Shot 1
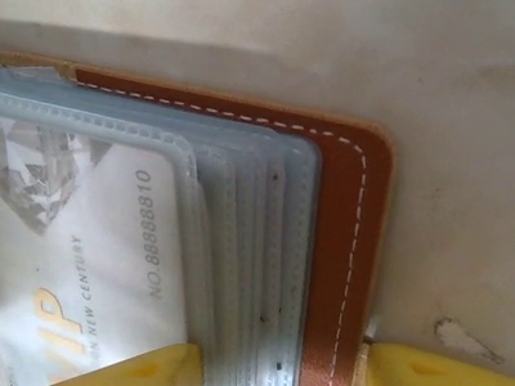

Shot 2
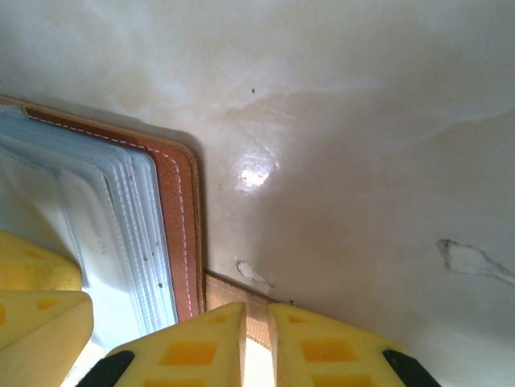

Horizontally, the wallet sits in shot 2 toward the left.
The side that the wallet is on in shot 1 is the right.
